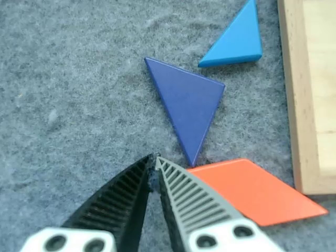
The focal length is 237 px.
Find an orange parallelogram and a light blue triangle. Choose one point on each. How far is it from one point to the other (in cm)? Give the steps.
Orange parallelogram: pixel (257, 192), depth ≈ 11.9 cm
Light blue triangle: pixel (237, 42), depth ≈ 12.7 cm
Difference in the image plane ≈ 7.8 cm
Depth difference = 12.7 − 11.9 = 0.8 cm
Straight-line distance = √(difference in the image plane² + depth difference²) = √(7.8² + 0.8²) = 7.8 cm
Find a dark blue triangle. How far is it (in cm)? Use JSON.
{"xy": [186, 105], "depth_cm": 12.6}
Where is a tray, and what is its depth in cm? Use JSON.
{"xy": [305, 94], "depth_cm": 12.2}
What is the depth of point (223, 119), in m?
0.134
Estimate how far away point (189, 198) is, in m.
0.093
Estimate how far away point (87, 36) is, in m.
0.144
